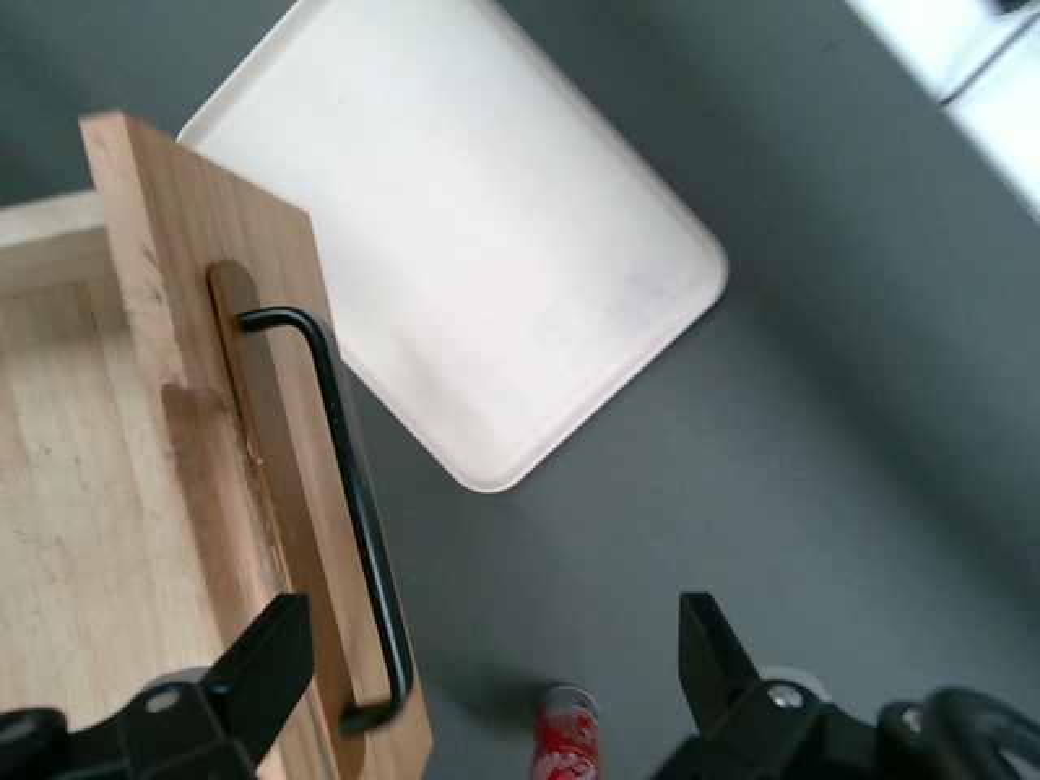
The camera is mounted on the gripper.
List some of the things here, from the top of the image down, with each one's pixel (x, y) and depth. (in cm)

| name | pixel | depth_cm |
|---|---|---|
| white plastic tray | [499, 262] | 49.0 |
| wooden drawer box | [143, 528] | 29.4 |
| red soda can | [567, 743] | 45.4 |

